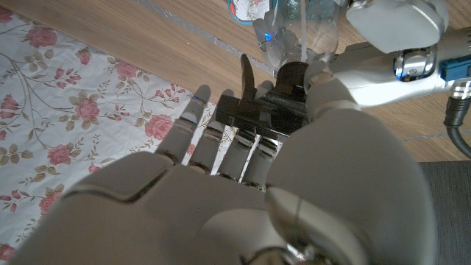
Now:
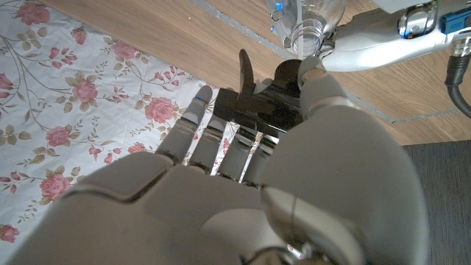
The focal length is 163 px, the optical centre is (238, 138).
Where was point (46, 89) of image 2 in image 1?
[50, 108]
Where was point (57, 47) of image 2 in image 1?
[62, 68]
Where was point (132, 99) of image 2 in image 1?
[133, 117]
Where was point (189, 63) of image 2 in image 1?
[189, 82]
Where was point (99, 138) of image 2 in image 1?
[99, 155]
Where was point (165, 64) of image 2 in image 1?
[166, 82]
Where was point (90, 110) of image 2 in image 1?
[92, 128]
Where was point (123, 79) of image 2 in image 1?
[124, 98]
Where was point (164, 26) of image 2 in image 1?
[164, 50]
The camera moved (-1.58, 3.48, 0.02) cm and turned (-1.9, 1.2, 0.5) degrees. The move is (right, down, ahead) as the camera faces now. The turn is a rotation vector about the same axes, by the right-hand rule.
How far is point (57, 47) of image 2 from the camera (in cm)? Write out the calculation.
Match in image 1: (62, 68)
Lens distortion: small, but non-square pixels can throw off triangulation
Depth ≈ 44.3 cm
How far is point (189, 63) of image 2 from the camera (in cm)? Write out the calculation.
Match in image 1: (189, 82)
Lens distortion: small, but non-square pixels can throw off triangulation
Depth ≈ 50.8 cm
